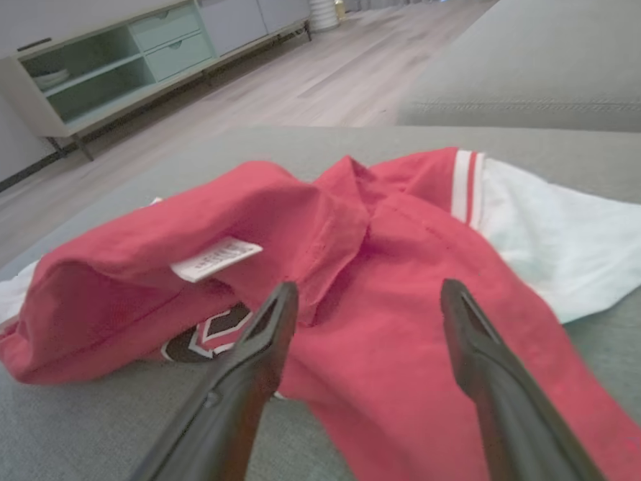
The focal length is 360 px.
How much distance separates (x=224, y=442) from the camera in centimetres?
6.5

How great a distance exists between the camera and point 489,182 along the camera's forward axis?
18.5cm

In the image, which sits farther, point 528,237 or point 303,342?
point 528,237

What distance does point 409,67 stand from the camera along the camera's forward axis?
179.7 cm

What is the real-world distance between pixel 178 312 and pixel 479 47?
60.2 centimetres

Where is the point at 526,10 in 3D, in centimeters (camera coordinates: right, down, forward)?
(38.6, -43.6, 64.1)

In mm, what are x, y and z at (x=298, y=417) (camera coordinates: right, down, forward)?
(-9, 75, 148)

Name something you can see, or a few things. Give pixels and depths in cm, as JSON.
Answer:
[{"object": "garment", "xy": [393, 265], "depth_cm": 14.2}]

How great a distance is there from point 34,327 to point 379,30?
9.906ft

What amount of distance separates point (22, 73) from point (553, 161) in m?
2.128

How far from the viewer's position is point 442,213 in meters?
0.153

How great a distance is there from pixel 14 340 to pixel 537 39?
667 millimetres

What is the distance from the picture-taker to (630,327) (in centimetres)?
12.5

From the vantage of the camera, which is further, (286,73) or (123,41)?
(286,73)

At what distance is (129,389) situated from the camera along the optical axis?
193 mm

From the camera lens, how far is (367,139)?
35.7 centimetres

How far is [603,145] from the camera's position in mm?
238

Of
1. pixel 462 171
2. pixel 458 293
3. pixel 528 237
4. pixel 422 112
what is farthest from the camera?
pixel 422 112
